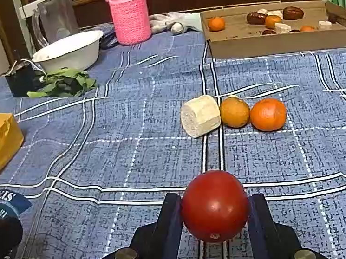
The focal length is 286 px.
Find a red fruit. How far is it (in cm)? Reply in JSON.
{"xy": [215, 206], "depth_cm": 10.6}
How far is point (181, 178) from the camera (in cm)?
23.7
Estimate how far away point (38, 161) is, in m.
0.277
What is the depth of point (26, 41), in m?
1.287
